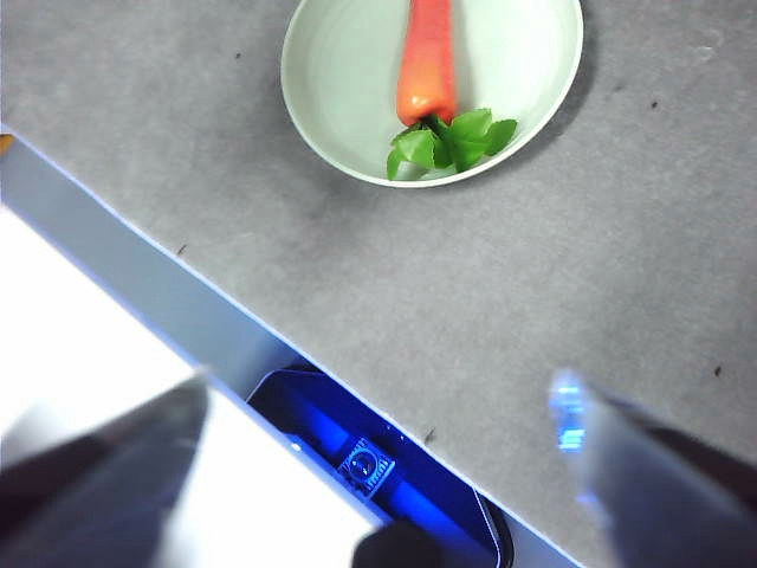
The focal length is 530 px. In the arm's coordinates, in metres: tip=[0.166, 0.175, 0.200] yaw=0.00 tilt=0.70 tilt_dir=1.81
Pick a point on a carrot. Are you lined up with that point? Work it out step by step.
Carrot: pixel (427, 94)
Where the gripper would land if lowered straight down: (448, 424)
Error right in the picture ≈ -0.004 m
Error up in the picture ≈ 0.196 m
Picture right, in the arm's axes = (cos(yaw), sin(yaw)) = (cos(0.00), sin(0.00)) = (1.000, 0.000)
Picture up, in the arm's axes = (-sin(yaw), cos(yaw)) = (0.000, 1.000)
Move = error right × picture right + error up × picture up = -0.004 × (1.000, 0.000) + 0.196 × (0.000, 1.000) = (-0.004, 0.196) m
Target = tip + move = (0.166, 0.175) + (-0.004, 0.196) = (0.162, 0.371) m
Distance to move = √((-0.004)² + 0.196²) = 0.196 m
Lined up (within 0.02 m)? 0.196 ≥ 0.02, so no
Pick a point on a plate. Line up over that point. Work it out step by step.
Plate: pixel (516, 46)
Where the gripper would land if lowered straight down: (448, 424)
Error right in the picture ≈ 0.053 m
Error up in the picture ≈ 0.249 m
Picture right, in the arm's axes = (cos(yaw), sin(yaw)) = (cos(0.00), sin(0.00)) = (1.000, 0.000)
Picture up, in the arm's axes = (-sin(yaw), cos(yaw)) = (0.000, 1.000)
Move = error right × picture right + error up × picture up = 0.053 × (1.000, 0.000) + 0.249 × (0.000, 1.000) = (0.053, 0.249) m
Target = tip + move = (0.166, 0.175) + (0.053, 0.249) = (0.219, 0.424) m
Distance to move = √(0.053² + 0.249²) = 0.255 m
Lined up before moving (within 0.02 m)? 0.255 ≥ 0.02, so no
